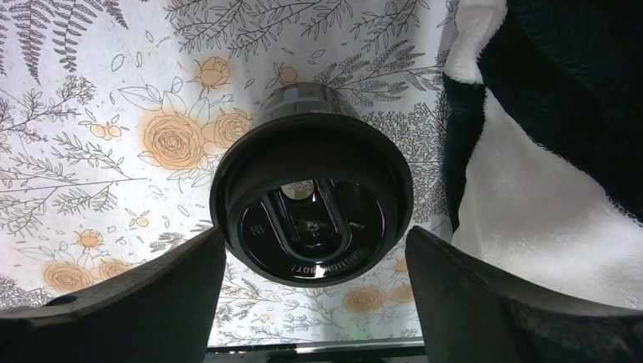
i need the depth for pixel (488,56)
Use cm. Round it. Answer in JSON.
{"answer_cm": 18}
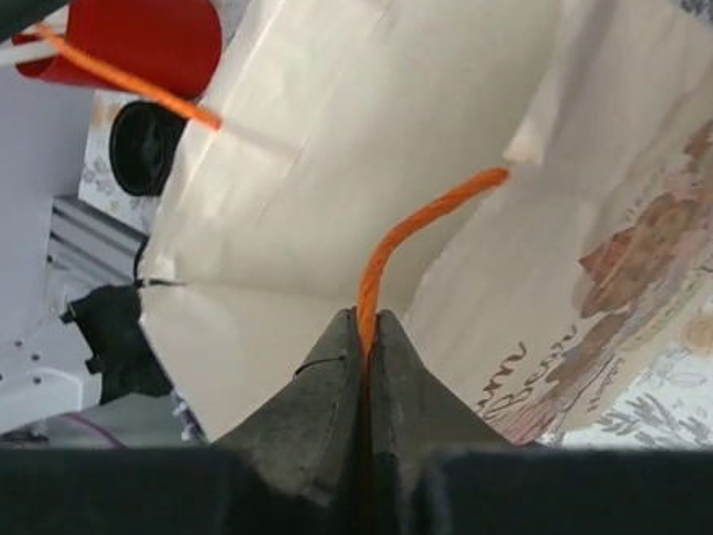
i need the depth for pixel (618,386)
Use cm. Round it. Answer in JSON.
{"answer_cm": 45}
